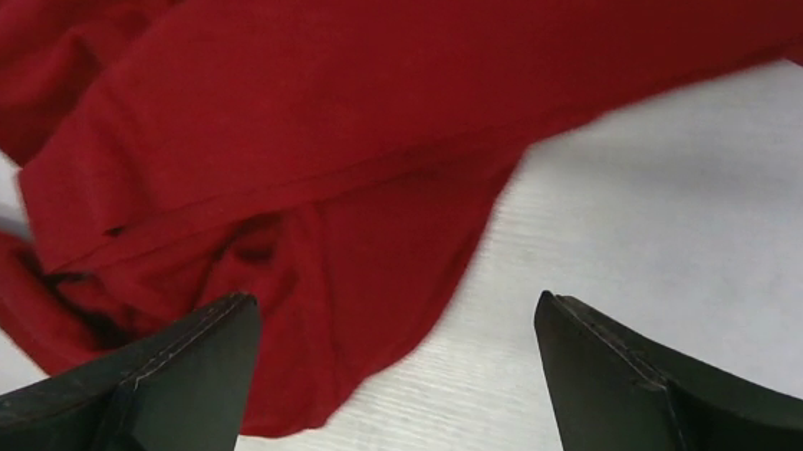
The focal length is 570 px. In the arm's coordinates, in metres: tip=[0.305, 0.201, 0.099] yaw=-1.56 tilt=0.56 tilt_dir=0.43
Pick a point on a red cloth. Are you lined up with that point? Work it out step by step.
Red cloth: pixel (272, 91)
Spot straight below the gripper: (430, 220)
Gap right in the picture ≈ -0.053 m
Gap up in the picture ≈ 0.046 m
Picture right, in the arm's axes = (cos(yaw), sin(yaw)) = (cos(-1.56), sin(-1.56)) = (0.011, -1.000)
Picture up, in the arm's axes = (-sin(yaw), cos(yaw)) = (1.000, 0.011)
Move = gap right × picture right + gap up × picture up = -0.053 × (0.011, -1.000) + 0.046 × (1.000, 0.011) = (0.045, 0.054) m
New position = tip + move = (0.305, 0.201) + (0.045, 0.054) = (0.350, 0.255) m
Distance to move = √(0.045² + 0.054²) = 0.070 m
Lined up (within 0.02 m)? 0.070 ≥ 0.02, so no
